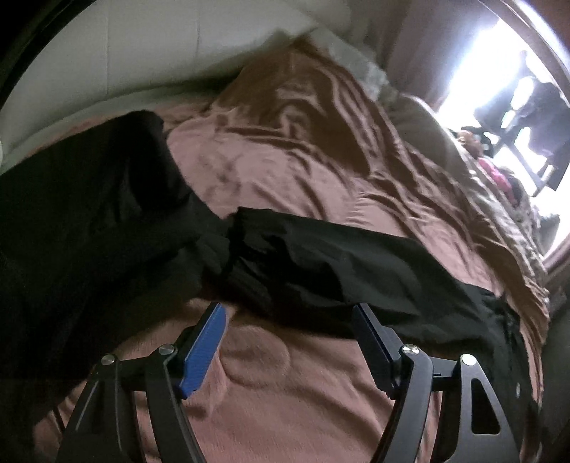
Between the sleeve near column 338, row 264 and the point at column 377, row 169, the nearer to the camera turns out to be the sleeve near column 338, row 264.
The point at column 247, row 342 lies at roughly 150 millimetres from the camera.
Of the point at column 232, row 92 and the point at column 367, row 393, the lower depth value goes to the point at column 367, row 393.
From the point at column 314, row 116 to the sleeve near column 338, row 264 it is 356 millimetres.
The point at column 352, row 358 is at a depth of 170 millimetres.
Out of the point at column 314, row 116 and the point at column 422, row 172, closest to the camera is the point at column 314, row 116.
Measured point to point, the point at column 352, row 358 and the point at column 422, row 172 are 612 millimetres apart.
